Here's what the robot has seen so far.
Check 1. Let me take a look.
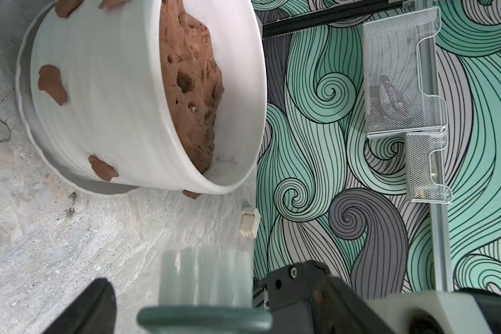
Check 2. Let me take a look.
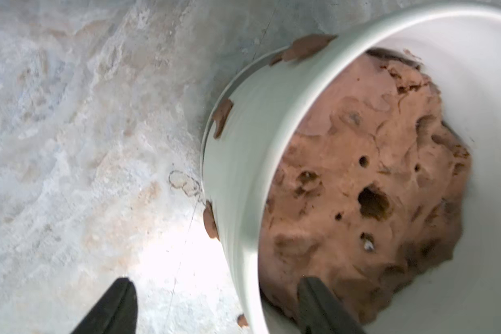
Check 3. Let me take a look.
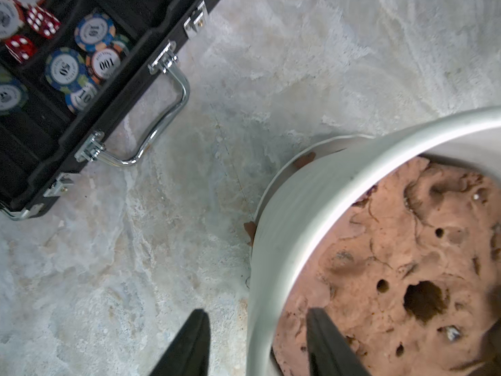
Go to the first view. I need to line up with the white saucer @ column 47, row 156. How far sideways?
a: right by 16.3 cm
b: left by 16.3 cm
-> b: left by 16.3 cm
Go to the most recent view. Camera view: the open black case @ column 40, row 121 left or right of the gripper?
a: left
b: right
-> a: left
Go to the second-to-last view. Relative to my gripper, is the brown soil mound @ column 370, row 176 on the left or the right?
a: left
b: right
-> b: right
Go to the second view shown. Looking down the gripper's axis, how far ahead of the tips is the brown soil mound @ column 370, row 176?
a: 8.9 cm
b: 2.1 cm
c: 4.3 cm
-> a: 8.9 cm
